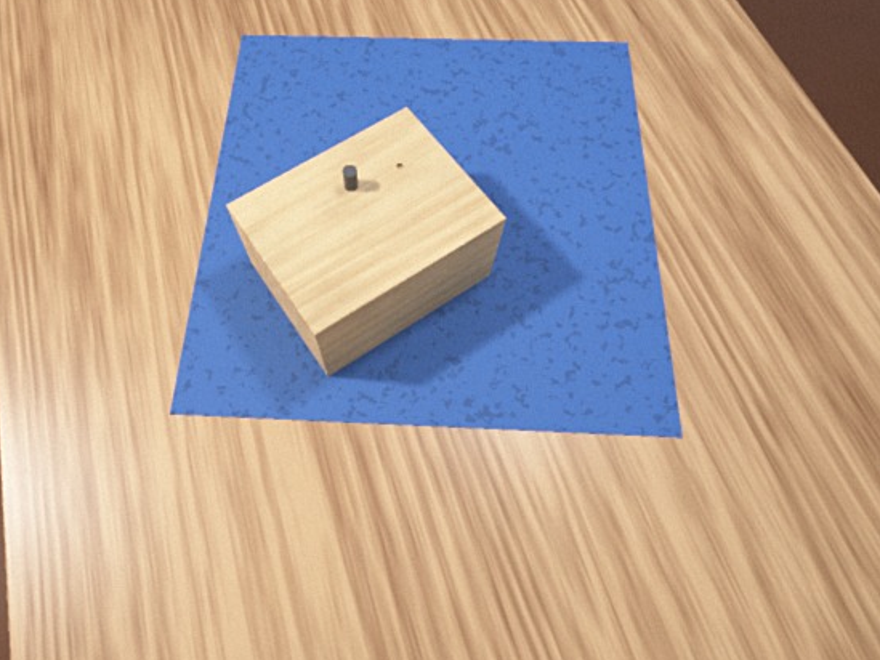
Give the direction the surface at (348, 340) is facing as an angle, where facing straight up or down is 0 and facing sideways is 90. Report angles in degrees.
90
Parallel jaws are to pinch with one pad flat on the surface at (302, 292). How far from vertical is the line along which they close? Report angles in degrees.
0
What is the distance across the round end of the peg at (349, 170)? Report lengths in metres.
0.010
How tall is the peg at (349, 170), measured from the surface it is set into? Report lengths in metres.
0.016
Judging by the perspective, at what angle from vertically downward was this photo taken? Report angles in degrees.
23
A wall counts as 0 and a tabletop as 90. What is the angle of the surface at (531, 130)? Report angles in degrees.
90
